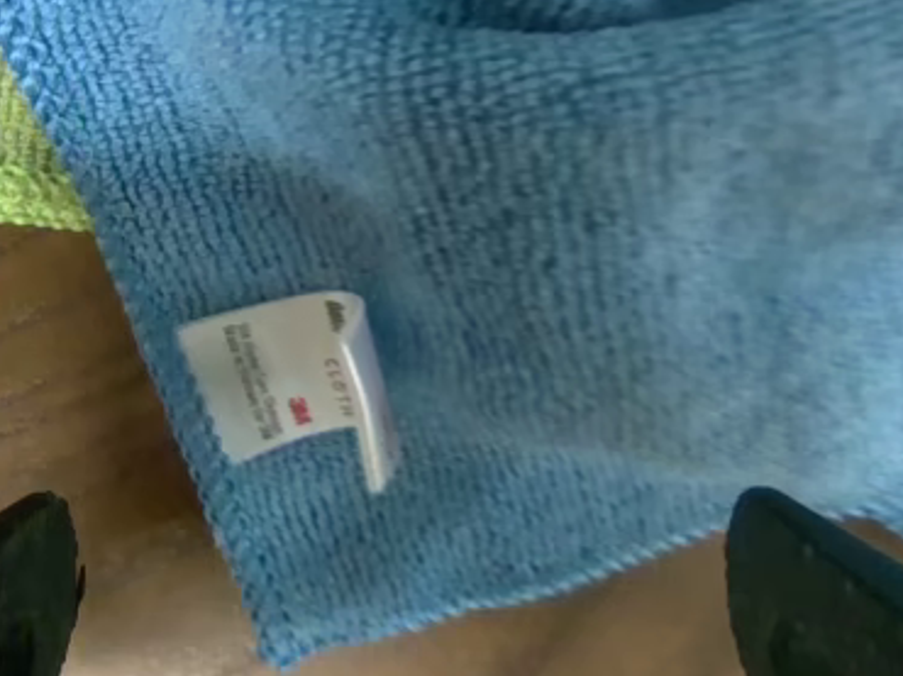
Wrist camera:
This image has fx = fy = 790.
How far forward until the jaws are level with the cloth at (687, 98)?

0.3 in

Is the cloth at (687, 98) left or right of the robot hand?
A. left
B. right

B

